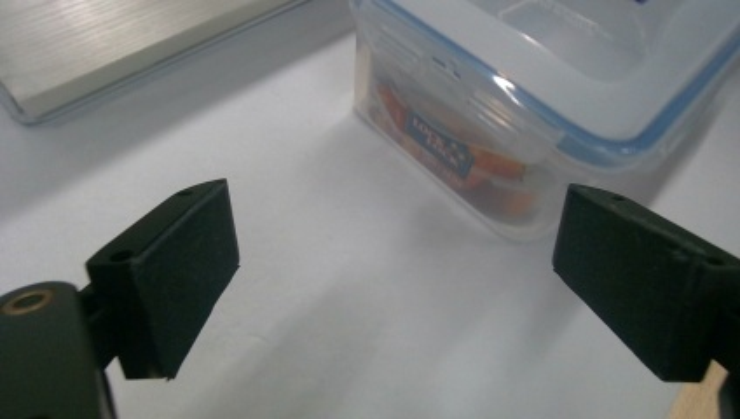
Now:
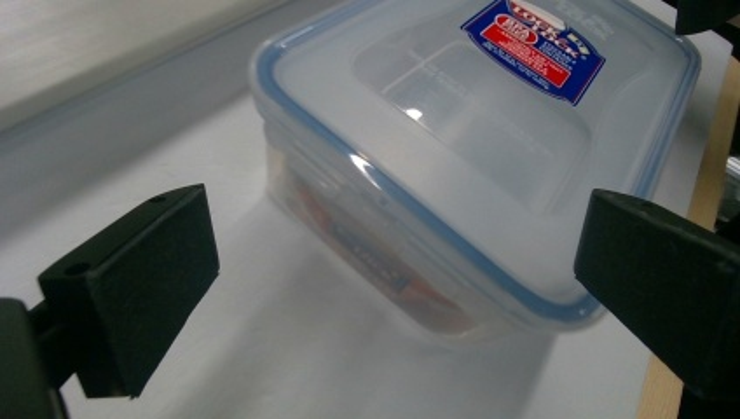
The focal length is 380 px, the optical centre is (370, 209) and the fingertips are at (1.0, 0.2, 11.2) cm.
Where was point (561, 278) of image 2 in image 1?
[618, 129]
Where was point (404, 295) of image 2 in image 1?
[469, 181]
